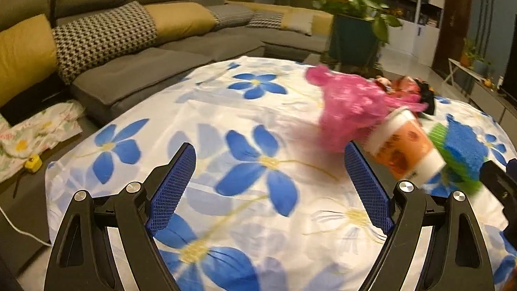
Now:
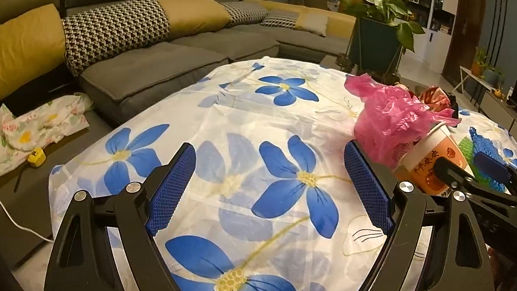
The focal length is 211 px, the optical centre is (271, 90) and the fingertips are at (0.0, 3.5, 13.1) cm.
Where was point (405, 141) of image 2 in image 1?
[363, 126]
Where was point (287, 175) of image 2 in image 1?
[249, 158]
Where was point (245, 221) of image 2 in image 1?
[209, 198]
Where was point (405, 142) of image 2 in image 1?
[363, 127]
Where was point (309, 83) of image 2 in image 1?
[281, 78]
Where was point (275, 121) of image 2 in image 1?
[242, 112]
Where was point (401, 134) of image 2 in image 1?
[356, 119]
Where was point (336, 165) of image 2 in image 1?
[298, 151]
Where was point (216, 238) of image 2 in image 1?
[183, 212]
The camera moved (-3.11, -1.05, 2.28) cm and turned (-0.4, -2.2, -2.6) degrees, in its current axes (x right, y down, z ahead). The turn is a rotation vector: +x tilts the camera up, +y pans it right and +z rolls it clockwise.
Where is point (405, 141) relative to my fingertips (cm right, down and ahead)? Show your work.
Match in image 1: (363, 126)
Lens distortion: too large to triangulate
Estimated depth: about 16.5 cm
Right of the camera: about 12.6 cm
Down from the camera: about 4.8 cm
Offset = (right, down, depth) - fingertips = (12.6, 4.8, 16.5) - (0.0, 3.5, 13.1) = (12.6, 1.3, 3.4) cm
Is that point where the fingertips would close? no
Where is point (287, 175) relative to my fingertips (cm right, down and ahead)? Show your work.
Match in image 1: (249, 158)
Lens distortion: small
Corrected for the turn = (249, 158) rotated by (0.4, 2.2, 2.6) degrees = (254, 155)
Parallax in x = 254 - 287 = -33 px
Pixels from centre = 254 - 271 = -17 px
Depth = (focal length * move right - pixels from centre * move ahead) / parallax = (211 * (-3.11) - (-17) * 2.28) / (-33) = (-656.21 - (-38.76)) / (-33) = -617.45 / (-33) = 18.7 cm
Right of the camera: about 1.5 cm
Down from the camera: about 8.0 cm
Offset = (right, down, depth) - fingertips = (1.5, 8.0, 18.7) - (0.0, 3.5, 13.1) = (1.5, 4.5, 5.6) cm
Is that point where the fingertips would close? no
